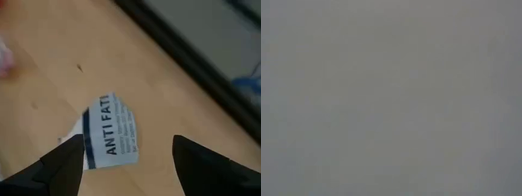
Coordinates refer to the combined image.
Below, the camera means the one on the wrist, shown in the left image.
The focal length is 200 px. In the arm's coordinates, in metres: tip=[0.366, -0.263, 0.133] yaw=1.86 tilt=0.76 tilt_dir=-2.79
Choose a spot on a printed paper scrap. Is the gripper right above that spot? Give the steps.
Printed paper scrap: at (112, 139)
Going straight down, the gripper lands at: (123, 168)
Gap right in the image ≈ -0.012 m
Gap up in the image ≈ 0.033 m
Image right, in the arm's axes = (cos(yaw), sin(yaw)) = (cos(1.86), sin(1.86)) = (-0.285, 0.958)
Image up, in the arm's axes = (-sin(yaw), cos(yaw)) = (-0.958, -0.285)
Move = gap right × image right + gap up × image up = -0.012 × (-0.285, 0.958) + 0.033 × (-0.958, -0.285) = (-0.028, -0.021) m
Target = tip + move = (0.366, -0.263) + (-0.028, -0.021) = (0.338, -0.284) m
Distance to move = √((-0.028)² + (-0.021)²) = 0.035 m
Lined up (within 0.02 m)? 0.035 ≥ 0.02, so no
